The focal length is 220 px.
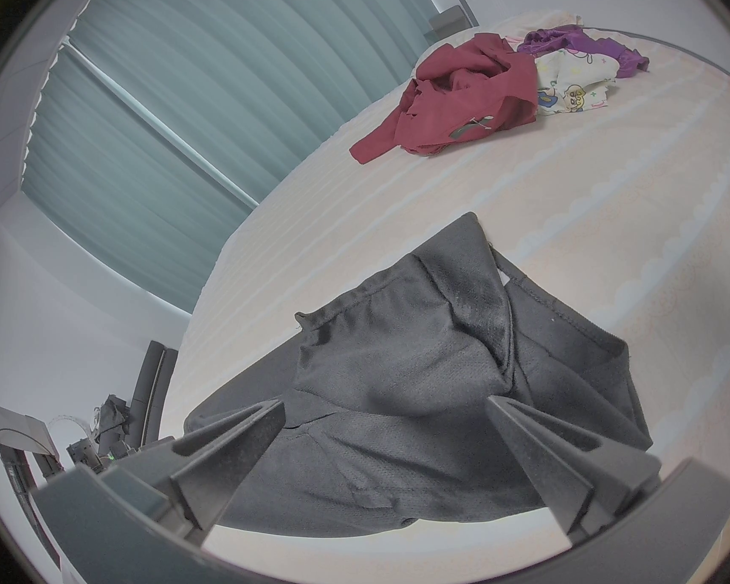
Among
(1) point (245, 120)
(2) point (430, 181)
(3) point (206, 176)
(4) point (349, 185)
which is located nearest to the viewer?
(2) point (430, 181)

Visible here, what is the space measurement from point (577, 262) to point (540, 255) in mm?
27

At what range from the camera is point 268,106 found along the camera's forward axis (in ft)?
3.50

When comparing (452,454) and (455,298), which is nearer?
(452,454)

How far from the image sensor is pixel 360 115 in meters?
0.87

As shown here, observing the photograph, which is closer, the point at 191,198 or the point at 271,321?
the point at 271,321

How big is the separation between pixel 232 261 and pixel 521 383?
987 millimetres

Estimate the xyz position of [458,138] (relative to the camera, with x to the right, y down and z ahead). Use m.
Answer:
(0.120, -0.202, 0.237)

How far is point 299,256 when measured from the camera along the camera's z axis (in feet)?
1.26

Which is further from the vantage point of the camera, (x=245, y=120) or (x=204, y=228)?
(x=204, y=228)

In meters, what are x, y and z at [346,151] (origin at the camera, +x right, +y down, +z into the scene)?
(-0.059, -0.418, 0.590)

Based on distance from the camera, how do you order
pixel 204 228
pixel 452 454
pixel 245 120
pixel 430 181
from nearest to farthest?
1. pixel 452 454
2. pixel 430 181
3. pixel 245 120
4. pixel 204 228

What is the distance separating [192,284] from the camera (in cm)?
194.7

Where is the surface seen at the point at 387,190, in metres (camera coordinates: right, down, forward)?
(0.032, -0.151, 0.310)

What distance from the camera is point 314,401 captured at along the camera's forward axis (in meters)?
0.19

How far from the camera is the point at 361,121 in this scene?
2.446ft

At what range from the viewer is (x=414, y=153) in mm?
315

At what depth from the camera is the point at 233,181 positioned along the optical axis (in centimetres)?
136.4

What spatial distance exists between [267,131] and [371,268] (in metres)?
1.52

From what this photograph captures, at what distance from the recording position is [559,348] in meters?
0.10

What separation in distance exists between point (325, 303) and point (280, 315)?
0.328 ft

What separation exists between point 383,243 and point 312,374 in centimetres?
16.0

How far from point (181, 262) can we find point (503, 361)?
248.8cm
